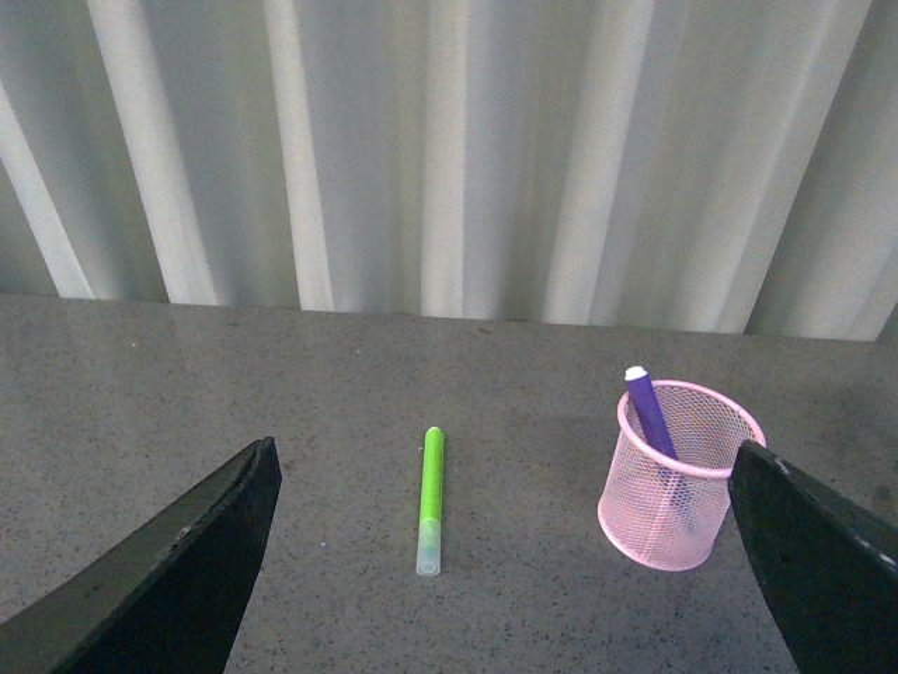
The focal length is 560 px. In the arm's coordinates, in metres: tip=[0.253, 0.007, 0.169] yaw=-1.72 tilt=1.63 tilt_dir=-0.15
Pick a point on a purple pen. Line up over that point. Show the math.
Purple pen: at (637, 379)
Going straight down, the gripper lands: below the picture
Error right in the picture ≈ 0.120 m
Error up in the picture ≈ 0.236 m
Picture right, in the arm's axes = (cos(yaw), sin(yaw)) = (cos(-1.72), sin(-1.72)) = (-0.149, -0.989)
Picture up, in the arm's axes = (-sin(yaw), cos(yaw)) = (0.989, -0.149)
Move = error right × picture right + error up × picture up = 0.120 × (-0.149, -0.989) + 0.236 × (0.989, -0.149) = (0.216, -0.154) m
Target = tip + move = (0.253, 0.007) + (0.216, -0.154) = (0.469, -0.147) m
Distance to move = √(0.216² + (-0.154)²) = 0.265 m
Lined up before moving (within 0.02 m)? 0.265 ≥ 0.02, so no
